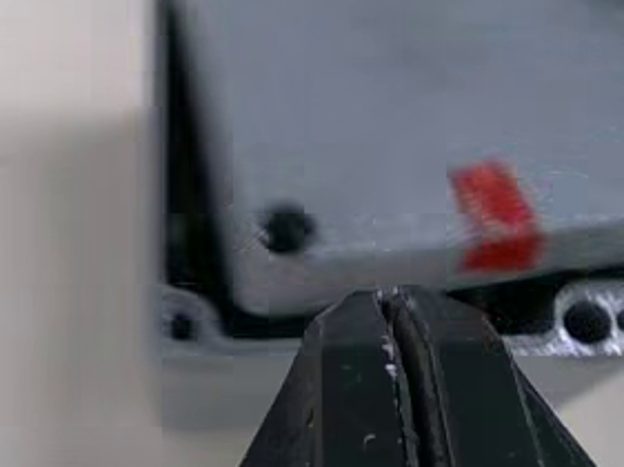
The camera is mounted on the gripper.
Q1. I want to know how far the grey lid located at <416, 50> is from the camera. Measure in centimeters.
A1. 12.8 cm from the camera.

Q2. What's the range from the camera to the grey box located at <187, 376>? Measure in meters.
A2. Estimated at 0.131 m.

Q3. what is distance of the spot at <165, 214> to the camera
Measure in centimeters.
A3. Estimated at 13.0 cm.

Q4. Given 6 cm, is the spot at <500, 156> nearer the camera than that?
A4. no

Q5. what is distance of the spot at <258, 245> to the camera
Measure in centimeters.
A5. It's roughly 10.5 cm from the lens.

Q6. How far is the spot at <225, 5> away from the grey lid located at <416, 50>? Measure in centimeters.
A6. About 2.8 cm.

